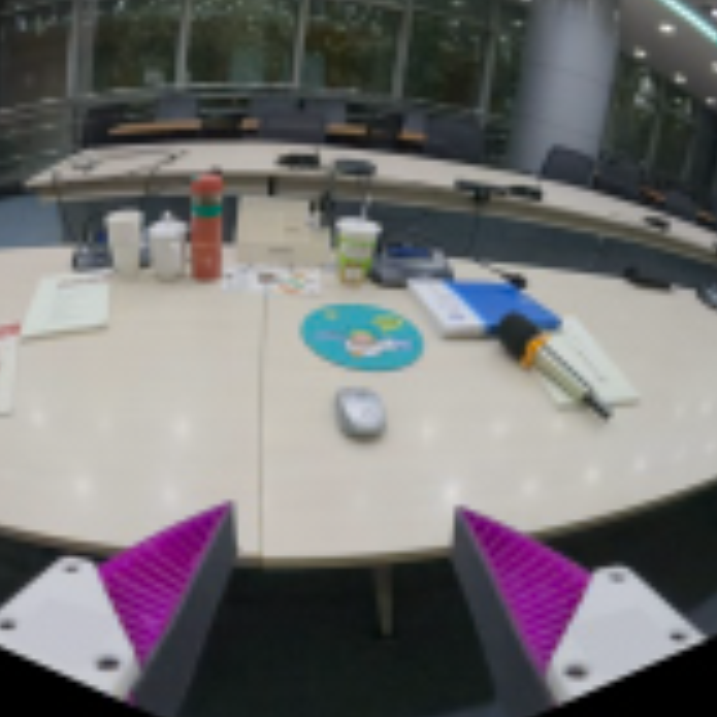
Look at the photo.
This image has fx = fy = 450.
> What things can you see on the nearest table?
There is a mouse, a round teal mat, a microphone, a blue and white folder or book, some papers, a red bottle, several cups and a beige box.
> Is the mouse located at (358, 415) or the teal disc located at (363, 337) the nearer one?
mouse
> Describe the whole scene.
A two-fingered gripper with ridged purple pads faces a light wooden table holding cups, papers and other desk items. Behind it is another long table with dark chairs. Tall windows and a large round column stand at the back of the room.
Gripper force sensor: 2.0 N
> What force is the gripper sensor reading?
2.0 N
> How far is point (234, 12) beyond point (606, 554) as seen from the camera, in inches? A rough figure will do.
104
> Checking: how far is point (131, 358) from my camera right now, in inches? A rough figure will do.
26
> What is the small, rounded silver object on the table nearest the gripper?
A computer mouse.
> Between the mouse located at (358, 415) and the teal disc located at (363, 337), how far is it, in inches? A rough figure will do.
9
